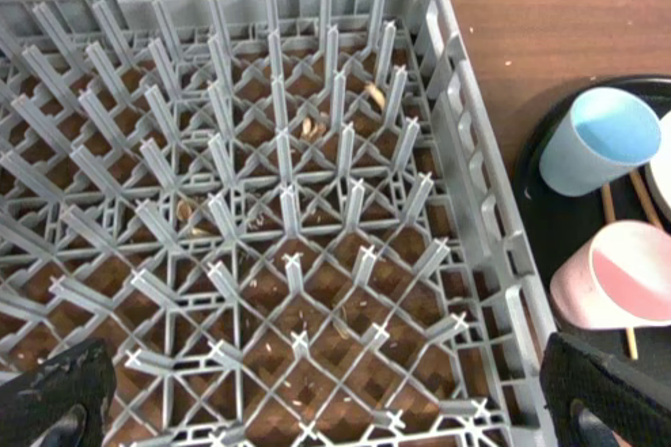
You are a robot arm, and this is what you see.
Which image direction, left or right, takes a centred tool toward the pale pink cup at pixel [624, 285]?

Right

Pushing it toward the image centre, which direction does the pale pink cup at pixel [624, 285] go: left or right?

Left

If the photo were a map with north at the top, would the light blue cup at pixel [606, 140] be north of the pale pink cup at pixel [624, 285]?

Yes

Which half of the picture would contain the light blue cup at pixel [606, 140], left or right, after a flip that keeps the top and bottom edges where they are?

Left

